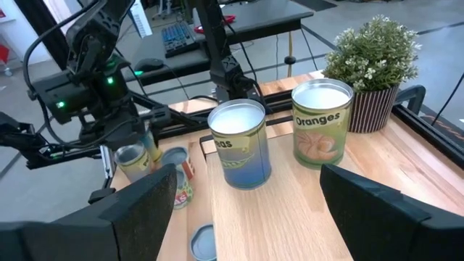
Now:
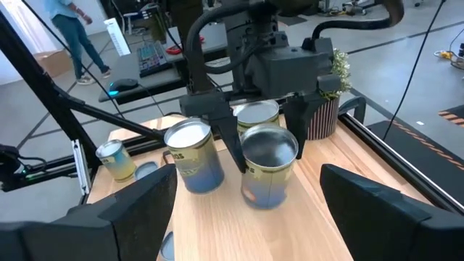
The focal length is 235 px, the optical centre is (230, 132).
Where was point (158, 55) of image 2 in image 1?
[184, 35]
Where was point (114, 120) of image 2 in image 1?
[141, 101]
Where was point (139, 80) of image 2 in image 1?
[165, 61]
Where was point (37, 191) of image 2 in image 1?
[61, 168]
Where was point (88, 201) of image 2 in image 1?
[111, 186]
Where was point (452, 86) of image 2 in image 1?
out of view
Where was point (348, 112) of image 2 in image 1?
[403, 102]
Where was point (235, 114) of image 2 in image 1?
[293, 95]
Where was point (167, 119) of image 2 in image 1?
[194, 103]
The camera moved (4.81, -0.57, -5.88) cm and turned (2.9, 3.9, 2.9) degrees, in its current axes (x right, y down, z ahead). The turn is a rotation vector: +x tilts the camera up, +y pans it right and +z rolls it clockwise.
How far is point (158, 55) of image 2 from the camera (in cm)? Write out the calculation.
Same point in image 1: (184, 35)
Lens distortion: small
With the camera's turn undone = (184, 35) rotated by (-2.9, -3.9, -2.9) degrees = (164, 50)
Shift in x = 164 - 158 = 6 px, too small to triangulate
Estimated depth ~ 118.1 cm
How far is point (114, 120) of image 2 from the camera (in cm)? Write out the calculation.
Same point in image 1: (141, 101)
Lens distortion: small
With the camera's turn undone = (141, 101) rotated by (-2.9, -3.9, -2.9) degrees = (121, 117)
Shift in x = 121 - 114 = 7 px, too small to triangulate
Estimated depth ~ 64.8 cm
